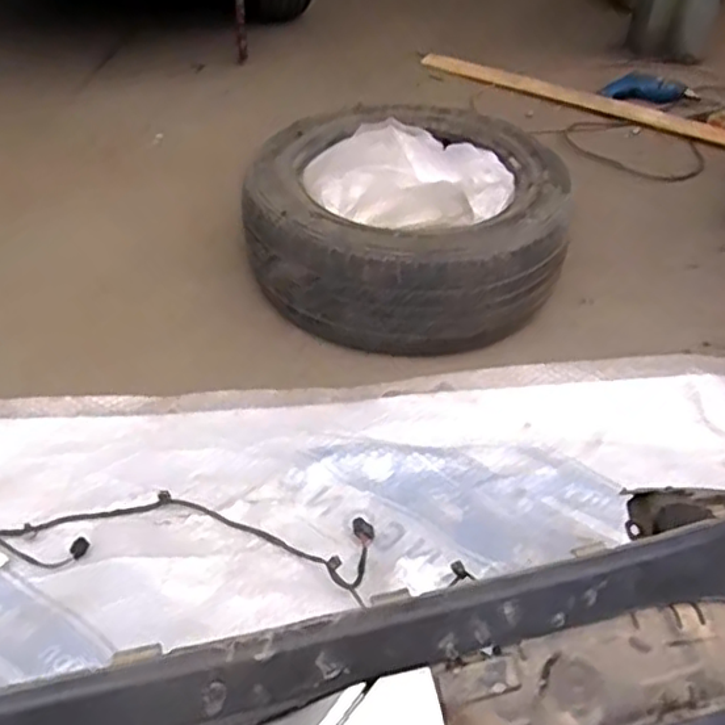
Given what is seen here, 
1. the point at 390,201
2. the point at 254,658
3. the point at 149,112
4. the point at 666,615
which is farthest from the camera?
the point at 149,112

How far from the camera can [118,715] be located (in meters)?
0.306

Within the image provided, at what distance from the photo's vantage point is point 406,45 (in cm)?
234.6

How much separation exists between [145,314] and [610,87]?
151.2 cm

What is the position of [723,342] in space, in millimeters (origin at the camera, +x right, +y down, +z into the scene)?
(660, -37, 1380)

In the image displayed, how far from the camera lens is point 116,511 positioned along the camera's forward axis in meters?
1.045

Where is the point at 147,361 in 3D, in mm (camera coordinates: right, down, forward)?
(-402, -1, 1411)

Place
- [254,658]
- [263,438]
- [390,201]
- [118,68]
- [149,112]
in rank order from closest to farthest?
[254,658] < [263,438] < [390,201] < [149,112] < [118,68]

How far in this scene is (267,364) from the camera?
1353 millimetres

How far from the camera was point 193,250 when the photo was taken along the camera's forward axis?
1500 millimetres

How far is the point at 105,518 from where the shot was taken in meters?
1.032

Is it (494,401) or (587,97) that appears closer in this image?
(494,401)

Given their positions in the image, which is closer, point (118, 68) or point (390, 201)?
point (390, 201)

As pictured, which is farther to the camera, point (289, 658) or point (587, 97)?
point (587, 97)

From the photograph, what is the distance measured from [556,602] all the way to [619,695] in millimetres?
58

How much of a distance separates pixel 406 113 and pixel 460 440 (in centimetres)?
73.4

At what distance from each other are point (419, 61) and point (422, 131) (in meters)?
0.866

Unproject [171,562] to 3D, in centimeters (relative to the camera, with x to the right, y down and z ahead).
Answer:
(-25.2, 26.4, 99.2)

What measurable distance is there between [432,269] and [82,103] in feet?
3.949

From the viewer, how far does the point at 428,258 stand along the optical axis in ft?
3.850

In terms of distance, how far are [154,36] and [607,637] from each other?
2.357m

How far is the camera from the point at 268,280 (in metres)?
1.322

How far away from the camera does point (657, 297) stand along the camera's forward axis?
4.851 feet
